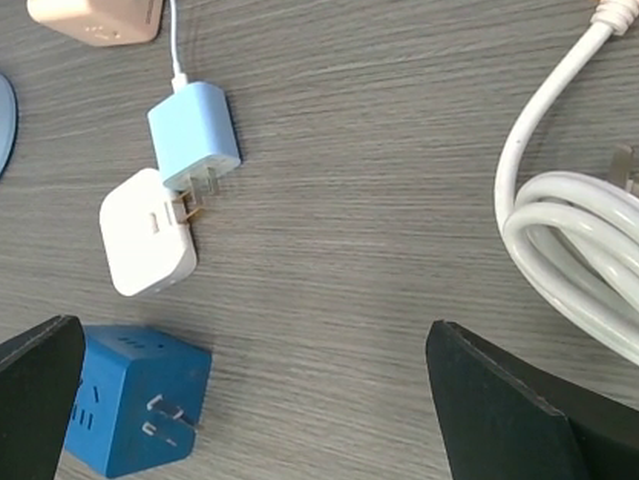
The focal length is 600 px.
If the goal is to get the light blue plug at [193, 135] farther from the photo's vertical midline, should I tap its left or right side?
right

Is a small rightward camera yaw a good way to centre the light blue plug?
no

